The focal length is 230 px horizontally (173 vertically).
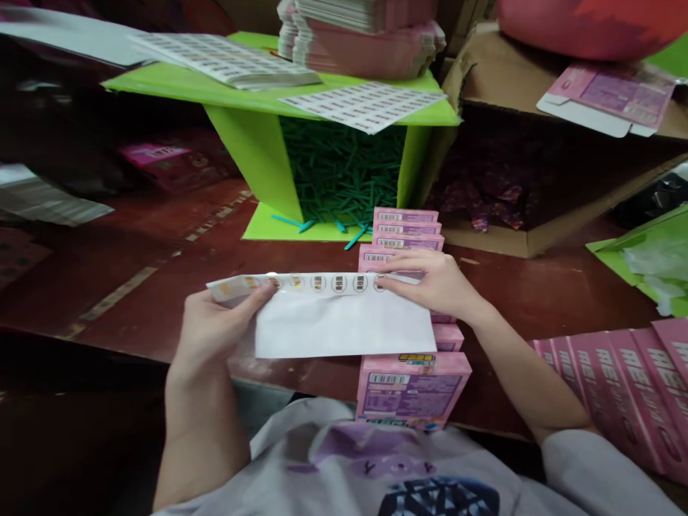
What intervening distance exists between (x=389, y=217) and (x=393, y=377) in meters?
0.350

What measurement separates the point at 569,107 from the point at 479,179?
0.411 metres

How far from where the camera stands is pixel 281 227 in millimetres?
641

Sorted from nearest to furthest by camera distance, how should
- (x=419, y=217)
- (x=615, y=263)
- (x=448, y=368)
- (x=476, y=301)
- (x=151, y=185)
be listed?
(x=476, y=301)
(x=448, y=368)
(x=419, y=217)
(x=615, y=263)
(x=151, y=185)

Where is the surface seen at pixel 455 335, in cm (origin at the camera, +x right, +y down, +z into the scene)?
(14.8, 13.8, 28.8)

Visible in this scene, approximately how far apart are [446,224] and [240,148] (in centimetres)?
51.7

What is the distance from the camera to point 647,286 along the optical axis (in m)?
0.459

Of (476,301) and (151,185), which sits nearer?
(476,301)

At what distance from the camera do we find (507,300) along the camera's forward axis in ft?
1.555

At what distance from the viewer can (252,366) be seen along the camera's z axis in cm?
44.8

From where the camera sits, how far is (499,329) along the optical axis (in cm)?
20.9

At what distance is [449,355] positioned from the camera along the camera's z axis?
0.928ft

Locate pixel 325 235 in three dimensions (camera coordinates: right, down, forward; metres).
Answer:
(-0.042, -0.075, 0.623)

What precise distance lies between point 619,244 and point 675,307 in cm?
23.6

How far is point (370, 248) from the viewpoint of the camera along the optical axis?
0.393 metres

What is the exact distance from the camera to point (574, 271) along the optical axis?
1.668 feet

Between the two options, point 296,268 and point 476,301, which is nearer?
point 476,301

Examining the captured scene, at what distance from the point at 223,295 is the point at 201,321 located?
0.035 metres

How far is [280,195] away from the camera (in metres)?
0.589

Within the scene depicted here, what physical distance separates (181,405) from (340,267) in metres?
0.366

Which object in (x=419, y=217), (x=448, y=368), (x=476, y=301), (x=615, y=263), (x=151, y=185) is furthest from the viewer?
(x=151, y=185)

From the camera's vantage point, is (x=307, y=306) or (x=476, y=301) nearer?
(x=476, y=301)

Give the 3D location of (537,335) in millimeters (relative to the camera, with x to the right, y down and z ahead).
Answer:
(407, 219, 420)
